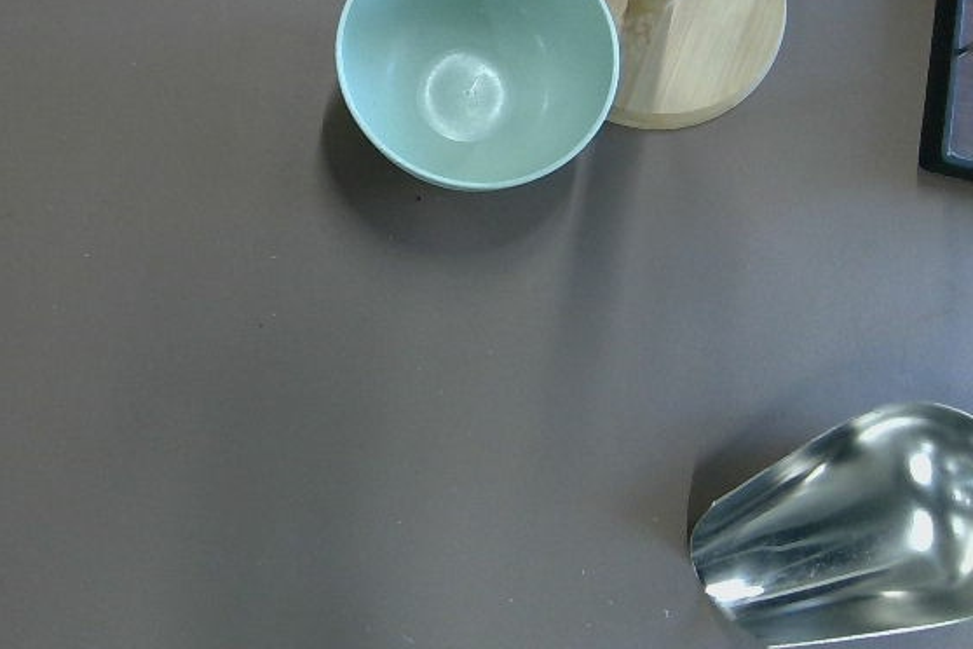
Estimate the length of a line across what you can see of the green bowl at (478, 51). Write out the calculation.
Physical span ≈ 13.4 cm
Edge pixels: (337, 56), (618, 56)
Apparent span = 618 − 337 = 281 px
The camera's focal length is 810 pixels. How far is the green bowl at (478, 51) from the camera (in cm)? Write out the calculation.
Distance = focal length × physical span ÷ apparent span = 810 × 13.4 ÷ 281 = 38.6 cm
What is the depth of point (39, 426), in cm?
39.0
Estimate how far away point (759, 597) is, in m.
0.375
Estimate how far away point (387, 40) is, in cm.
41.2
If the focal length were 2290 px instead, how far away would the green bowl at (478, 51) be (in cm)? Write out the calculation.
Distance = focal length × physical span ÷ apparent span = 2290 × 13.4 ÷ 281 = 109.2 cm
